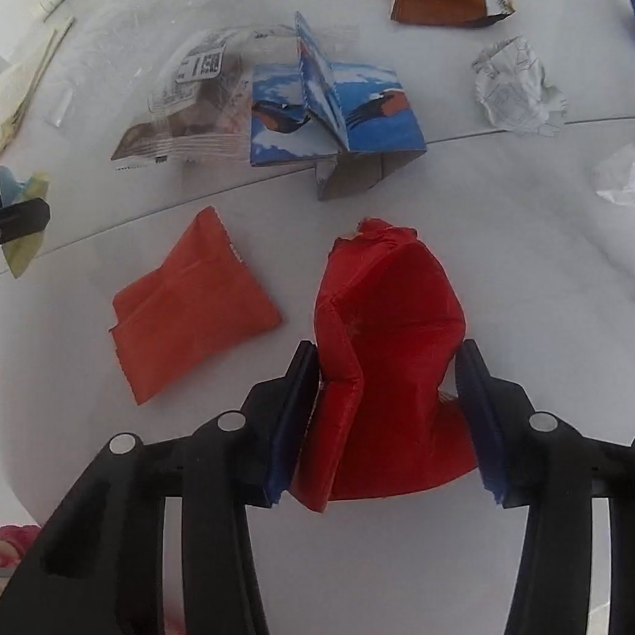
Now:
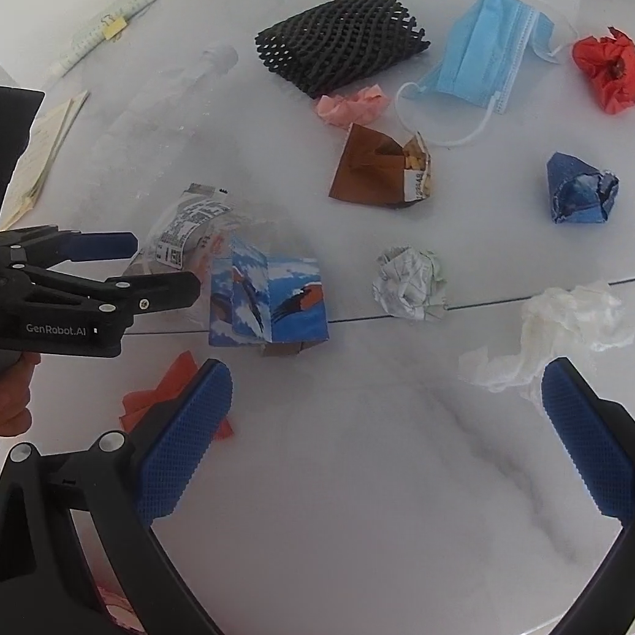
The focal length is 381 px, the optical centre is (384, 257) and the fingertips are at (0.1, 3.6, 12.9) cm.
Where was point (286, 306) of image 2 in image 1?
[364, 111]
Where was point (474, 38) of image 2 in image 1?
out of view
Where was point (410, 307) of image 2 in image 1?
[531, 105]
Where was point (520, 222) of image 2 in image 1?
[608, 50]
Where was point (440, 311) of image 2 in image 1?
[558, 119]
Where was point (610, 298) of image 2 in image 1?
out of view
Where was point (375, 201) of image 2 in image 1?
[450, 22]
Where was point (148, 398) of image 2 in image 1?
[148, 285]
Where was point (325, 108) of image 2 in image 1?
out of view
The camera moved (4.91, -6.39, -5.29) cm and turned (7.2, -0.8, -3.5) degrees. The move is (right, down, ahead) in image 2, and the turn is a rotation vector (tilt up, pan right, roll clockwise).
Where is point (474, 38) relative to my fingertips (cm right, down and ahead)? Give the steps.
In image 1: out of view, so can't triangulate
Depth ≈ 22.8 cm
Right of the camera ≈ 6.3 cm
Down from the camera ≈ -15.3 cm
Offset = (right, down, depth) - fingertips = (6.3, -15.3, 22.8) - (0.1, 3.6, 12.9) = (6.2, -18.9, 9.9) cm
Between the fingers? no
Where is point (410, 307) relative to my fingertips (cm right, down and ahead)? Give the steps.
In image 1: (531, 105)
Lens distortion: too large to triangulate
Depth ≈ 19.0 cm
Right of the camera = (x - centre x) × depth / focal length = (410 - 384) × 19.0 / 381 = 1.3 cm
Down from the camera = (y - centre y) × depth / focal length = (307 - 257) × 19.0 / 381 = 2.5 cm
Offset = (right, down, depth) - fingertips = (1.3, 2.5, 19.0) - (0.1, 3.6, 12.9) = (1.2, -1.1, 6.1) cm
Between the fingers? no
